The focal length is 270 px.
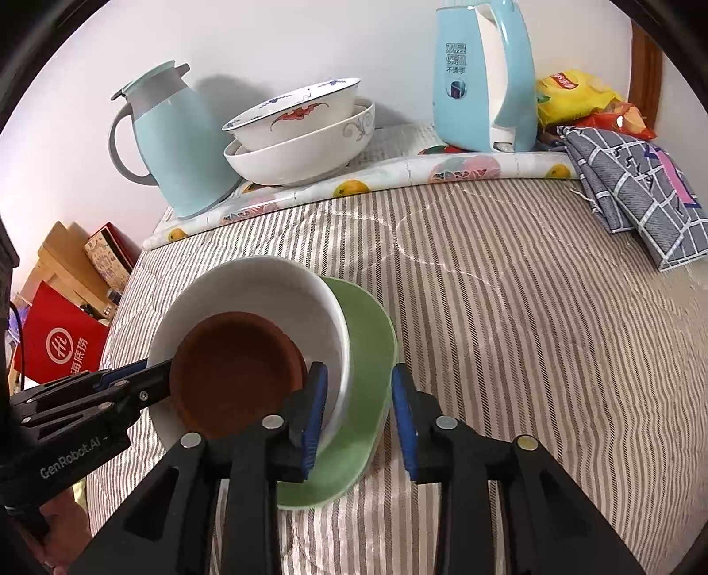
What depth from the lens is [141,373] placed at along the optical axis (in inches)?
3.99

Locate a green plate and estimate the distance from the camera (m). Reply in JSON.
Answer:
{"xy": [370, 336], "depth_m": 0.152}

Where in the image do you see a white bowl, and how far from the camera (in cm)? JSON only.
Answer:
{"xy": [266, 288], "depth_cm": 14.8}

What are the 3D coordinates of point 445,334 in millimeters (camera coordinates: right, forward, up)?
(59, 181, -23)

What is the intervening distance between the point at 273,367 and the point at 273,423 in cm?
5.4

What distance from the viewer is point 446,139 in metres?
0.298

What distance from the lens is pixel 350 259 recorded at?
9.16 inches

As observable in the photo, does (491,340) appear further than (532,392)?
Yes

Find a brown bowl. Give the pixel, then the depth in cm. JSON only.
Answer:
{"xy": [237, 369], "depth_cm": 12.7}

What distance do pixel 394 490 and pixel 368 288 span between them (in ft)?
0.484

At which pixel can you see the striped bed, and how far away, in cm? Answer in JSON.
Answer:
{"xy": [509, 288], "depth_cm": 18.8}

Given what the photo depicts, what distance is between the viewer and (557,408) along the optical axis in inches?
5.28

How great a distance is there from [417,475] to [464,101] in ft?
1.113

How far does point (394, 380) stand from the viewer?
10.8 centimetres

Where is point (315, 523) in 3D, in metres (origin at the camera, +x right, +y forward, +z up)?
(-0.028, 0.128, -0.139)

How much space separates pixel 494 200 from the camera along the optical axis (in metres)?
0.240

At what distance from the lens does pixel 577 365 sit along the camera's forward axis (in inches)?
5.66

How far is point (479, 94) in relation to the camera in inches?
8.34

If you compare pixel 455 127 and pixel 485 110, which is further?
pixel 455 127

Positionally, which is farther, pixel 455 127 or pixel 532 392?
pixel 455 127

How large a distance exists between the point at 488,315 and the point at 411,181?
0.161 m
